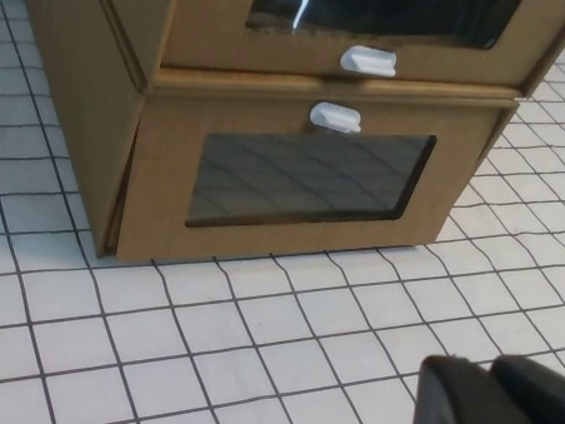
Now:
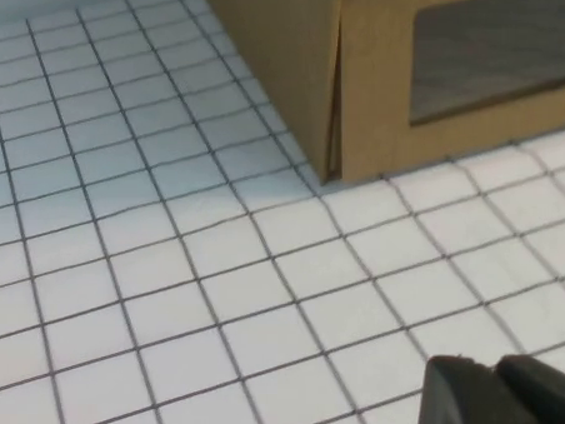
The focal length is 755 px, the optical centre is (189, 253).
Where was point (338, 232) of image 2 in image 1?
[100, 310]
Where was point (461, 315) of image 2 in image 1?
[189, 415]
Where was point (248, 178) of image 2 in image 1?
[27, 233]
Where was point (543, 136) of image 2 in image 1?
[297, 255]
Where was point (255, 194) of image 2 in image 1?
[30, 253]
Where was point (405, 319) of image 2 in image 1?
[139, 411]
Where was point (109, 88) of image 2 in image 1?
out of view
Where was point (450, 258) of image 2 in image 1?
[193, 357]
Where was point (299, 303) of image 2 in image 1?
[45, 377]
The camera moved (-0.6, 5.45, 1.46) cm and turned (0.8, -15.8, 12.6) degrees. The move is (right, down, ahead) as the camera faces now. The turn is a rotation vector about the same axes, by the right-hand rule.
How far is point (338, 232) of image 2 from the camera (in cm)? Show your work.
Match in image 1: (100, 310)
Lens distortion: small
Without the rotation = (100, 310) rotated by (-0.8, 15.8, -12.6) degrees = (324, 316)
Shift in y = 316 - 232 = 84 px
Pixels from centre = 316 - 253 = 63 px
Depth = (focal length * move down - pixels from centre * move ahead) / shift = (755 * 5.45 - 63 * 1.46) / 84 = (4114.75 - 91.98) / 84 = 4022.77 / 84 = 47.9 cm
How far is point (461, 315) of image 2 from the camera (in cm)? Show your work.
Match in image 1: (189, 415)
Lens distortion: small
Without the rotation = (189, 415) rotated by (-0.8, 15.8, -12.6) degrees = (440, 406)
Shift in y = 406 - 315 = 91 px
Pixels from centre = 406 - 253 = 153 px
Depth = (focal length * move down - pixels from centre * move ahead) / shift = (755 * 5.45 - 153 * 1.46) / 91 = (4114.75 - 223.38) / 91 = 3891.37 / 91 = 42.8 cm
